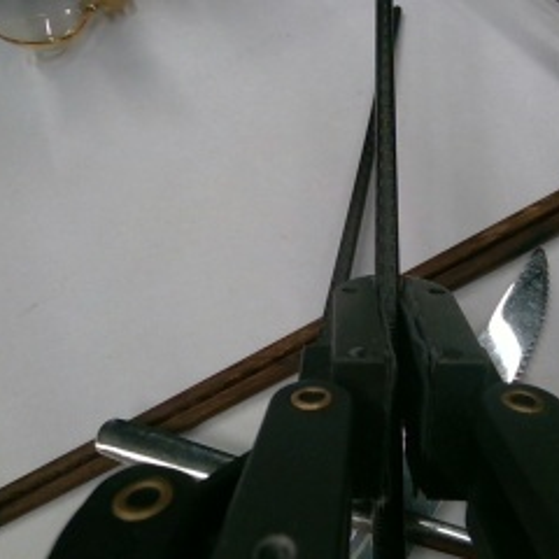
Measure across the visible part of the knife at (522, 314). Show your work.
Actual span: about 1.3 cm
Opposite edges: (500, 303), (541, 324)
Span in pixels = sqrt((541 - 500)^2 + (324 - 303)^2) = 46 px
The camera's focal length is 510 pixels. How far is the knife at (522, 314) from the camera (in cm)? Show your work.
Depth = focal length * actual span / span in pixels = 510 * 1.3 / 46 = 14.4 cm
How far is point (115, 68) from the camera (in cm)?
22.7
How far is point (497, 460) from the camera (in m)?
0.06
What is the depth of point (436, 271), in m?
0.15
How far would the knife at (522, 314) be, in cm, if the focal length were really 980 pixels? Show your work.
Depth = focal length * actual span / span in pixels = 980 * 1.3 / 46 = 27.7 cm
